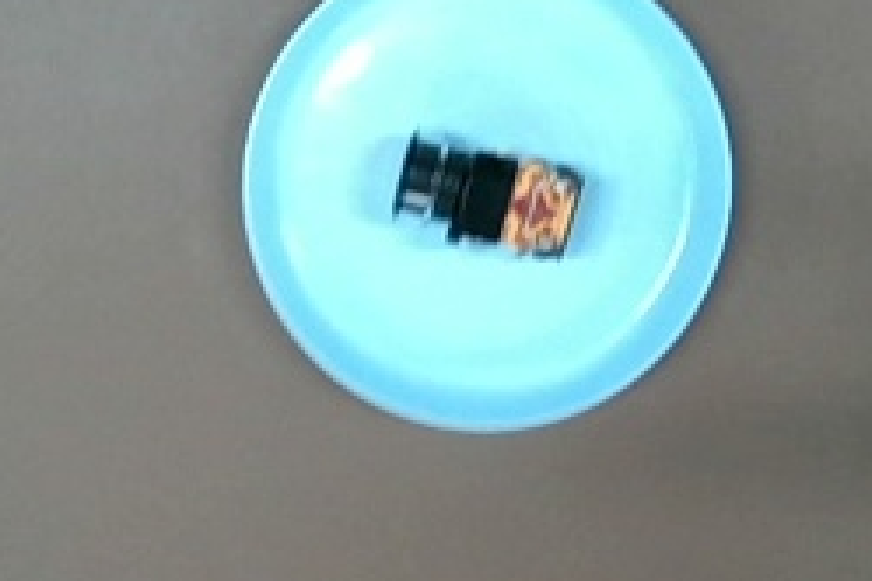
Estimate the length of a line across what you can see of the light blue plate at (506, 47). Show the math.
Real size ~ 18.5 cm
Opposite edges: (243, 183), (730, 183)
Size in pixels = 730 - 243 = 487 px
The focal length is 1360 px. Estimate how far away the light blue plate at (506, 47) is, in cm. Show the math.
Distance from the camera = focal length * real size / size in pixels = 1360 * 18.5 / 487 = 51.7 cm
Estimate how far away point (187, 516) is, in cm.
57.0
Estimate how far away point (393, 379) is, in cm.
54.2
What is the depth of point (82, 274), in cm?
54.9
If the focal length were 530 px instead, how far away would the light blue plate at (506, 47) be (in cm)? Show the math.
Distance from the camera = focal length * real size / size in pixels = 530 * 18.5 / 487 = 20.1 cm
